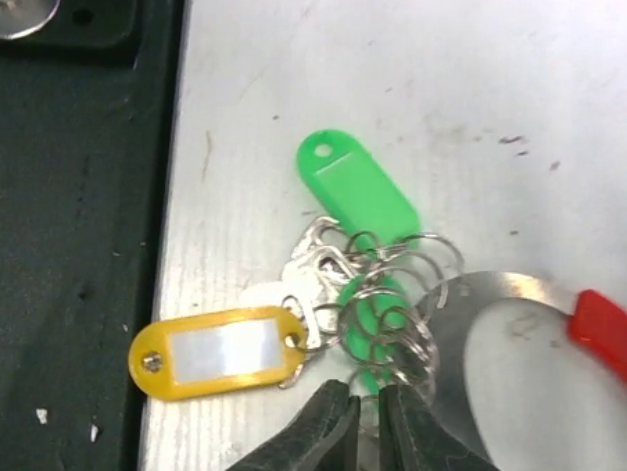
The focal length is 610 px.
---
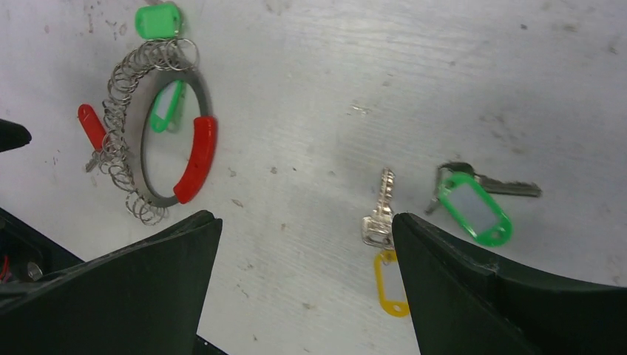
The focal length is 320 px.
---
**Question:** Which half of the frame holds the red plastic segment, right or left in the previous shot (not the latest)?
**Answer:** Right.

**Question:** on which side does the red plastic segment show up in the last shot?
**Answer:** Left.

